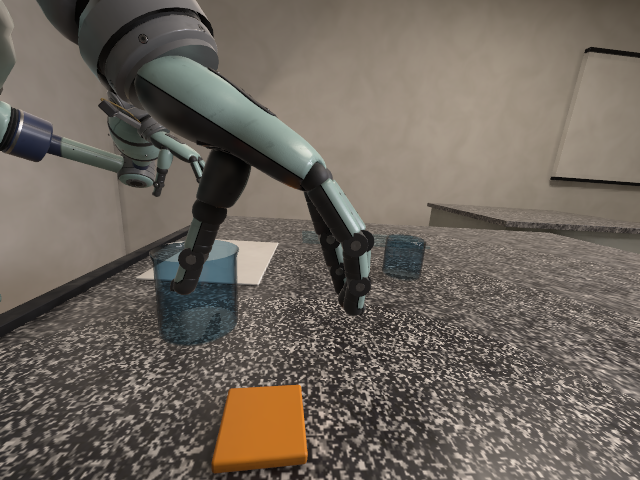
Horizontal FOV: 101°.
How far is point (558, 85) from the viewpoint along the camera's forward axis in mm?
2993

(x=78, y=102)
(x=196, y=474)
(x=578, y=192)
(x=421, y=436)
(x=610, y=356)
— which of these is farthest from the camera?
(x=578, y=192)

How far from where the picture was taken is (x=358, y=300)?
16.7cm

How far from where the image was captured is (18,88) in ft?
6.04

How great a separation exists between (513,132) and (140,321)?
3941 mm

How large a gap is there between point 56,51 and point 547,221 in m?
3.97

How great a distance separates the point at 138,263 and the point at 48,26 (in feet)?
9.07

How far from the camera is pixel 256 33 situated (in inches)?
104.40

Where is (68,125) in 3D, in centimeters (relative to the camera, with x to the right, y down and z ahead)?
(-214.5, -97.6, 225.0)

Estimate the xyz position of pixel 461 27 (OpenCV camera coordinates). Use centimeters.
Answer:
(148.9, -223.6, 277.6)

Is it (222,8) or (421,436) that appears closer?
(421,436)

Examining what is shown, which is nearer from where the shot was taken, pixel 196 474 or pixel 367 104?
pixel 196 474

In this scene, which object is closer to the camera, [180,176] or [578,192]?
[180,176]

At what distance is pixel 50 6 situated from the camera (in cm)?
11.6

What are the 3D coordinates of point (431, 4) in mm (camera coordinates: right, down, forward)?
(1143, -2414, 2704)

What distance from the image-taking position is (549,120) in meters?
3.08

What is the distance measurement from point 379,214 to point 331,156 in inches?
35.25

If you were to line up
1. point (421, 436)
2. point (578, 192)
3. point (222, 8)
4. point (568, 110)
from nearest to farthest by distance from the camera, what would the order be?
point (421, 436) < point (222, 8) < point (568, 110) < point (578, 192)

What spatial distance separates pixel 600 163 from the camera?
3.18 meters

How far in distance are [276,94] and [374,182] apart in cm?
143.6

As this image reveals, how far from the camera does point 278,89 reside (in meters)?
2.79

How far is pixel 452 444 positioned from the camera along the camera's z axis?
245 mm

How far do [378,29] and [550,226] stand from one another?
2.48 meters
